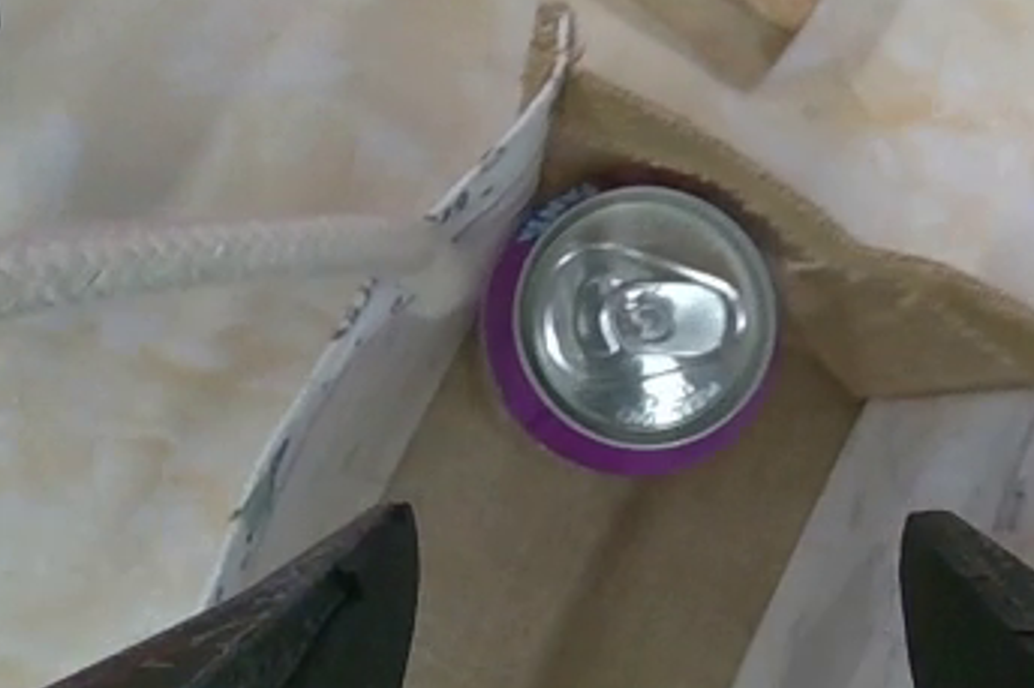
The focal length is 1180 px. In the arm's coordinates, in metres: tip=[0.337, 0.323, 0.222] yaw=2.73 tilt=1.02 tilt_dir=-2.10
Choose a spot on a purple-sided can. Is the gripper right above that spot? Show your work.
Purple-sided can: pixel (626, 316)
Going straight down, the gripper lands at: (532, 524)
Error right in the picture ≈ 0.009 m
Error up in the picture ≈ 0.042 m
Picture right, in the arm's axes = (cos(yaw), sin(yaw)) = (cos(2.73), sin(2.73)) = (-0.916, 0.400)
Picture up, in the arm's axes = (-sin(yaw), cos(yaw)) = (-0.400, -0.916)
Move = error right × picture right + error up × picture up = 0.009 × (-0.916, 0.400) + 0.042 × (-0.400, -0.916) = (-0.025, -0.035) m
New position = tip + move = (0.337, 0.323) + (-0.025, -0.035) = (0.312, 0.288) m
Length of the move = √((-0.025)² + (-0.035)²) = 0.043 m
Lined up (within 0.02 m)? 0.043 ≥ 0.02, so no
